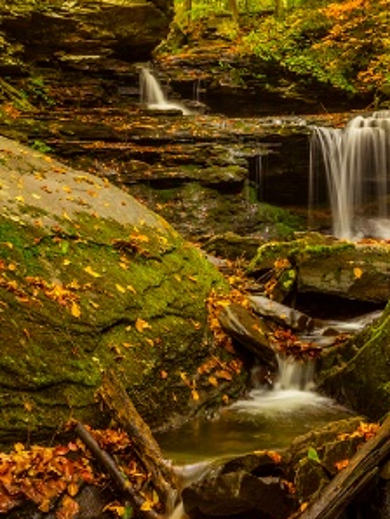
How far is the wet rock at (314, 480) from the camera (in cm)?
456.6
